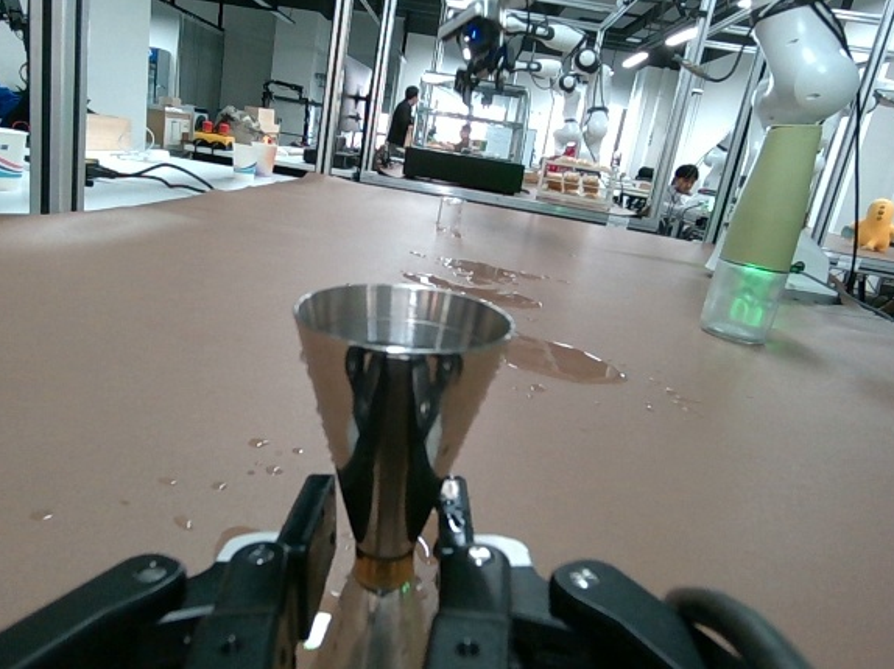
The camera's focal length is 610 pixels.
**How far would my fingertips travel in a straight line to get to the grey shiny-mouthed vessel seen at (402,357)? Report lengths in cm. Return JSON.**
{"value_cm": 8.0}

